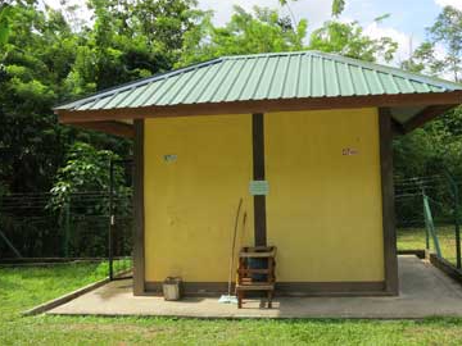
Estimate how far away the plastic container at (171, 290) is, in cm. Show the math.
Edges: (171, 276), (171, 301)
Actual size ≈ 30.9 cm
Size in pixels = 301 - 276 = 25 px
Focal length ≈ 470 px
Distance from the camera = focal length × actual size / size in pixels = 470 × 30.9 / 25 = 580.9 cm
